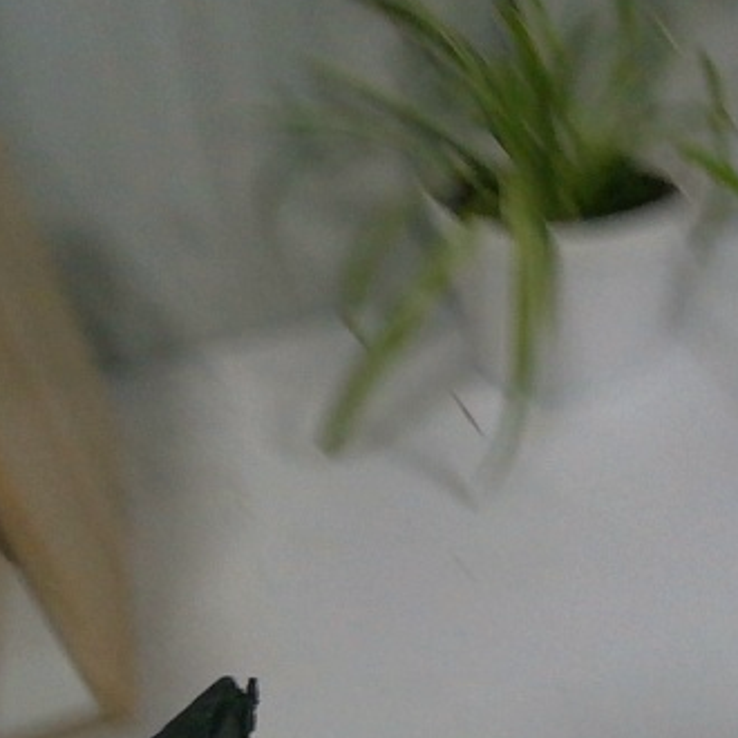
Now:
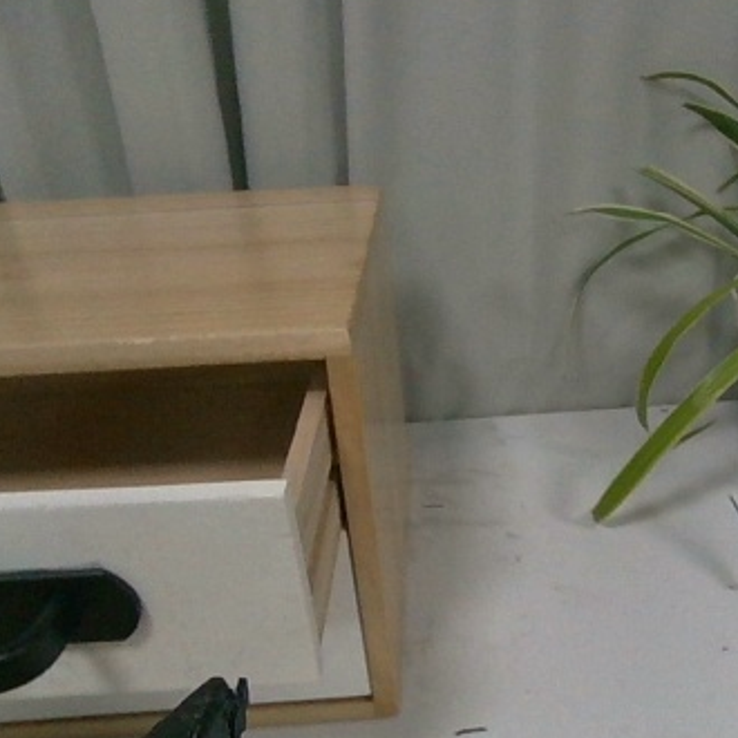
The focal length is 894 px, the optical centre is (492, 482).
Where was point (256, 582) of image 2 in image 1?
out of view
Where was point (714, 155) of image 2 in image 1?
[377, 34]
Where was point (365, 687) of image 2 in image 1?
[90, 706]
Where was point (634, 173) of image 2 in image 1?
[295, 63]
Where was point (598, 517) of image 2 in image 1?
[325, 448]
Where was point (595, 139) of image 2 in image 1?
[244, 31]
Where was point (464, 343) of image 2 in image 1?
[148, 277]
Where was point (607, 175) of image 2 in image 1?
[267, 70]
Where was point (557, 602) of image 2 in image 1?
[293, 553]
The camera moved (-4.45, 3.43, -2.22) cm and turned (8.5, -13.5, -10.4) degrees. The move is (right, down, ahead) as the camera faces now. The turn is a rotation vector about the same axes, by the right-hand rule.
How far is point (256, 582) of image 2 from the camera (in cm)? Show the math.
Match in image 1: out of view, so can't triangulate
Estimated depth ≈ 28.4 cm
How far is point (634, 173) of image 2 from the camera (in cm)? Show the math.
Match in image 1: (295, 63)
Lens distortion: small
Corrected for the turn = (295, 63) rotated by (-8.5, 13.5, 10.4) degrees = (574, 212)
Disparity in x = 574 − 634 = -60 px
Pixels from centre = 574 − 492 = 82 px
Depth = (focal length × move right − pixels from centre × move ahead) / disparity = (894 × (-4.45) − 82 × (-2.22)) / (-60) = (-3978.3 − (-182.04)) / (-60) = -3796.26 / (-60) = 63.3 cm
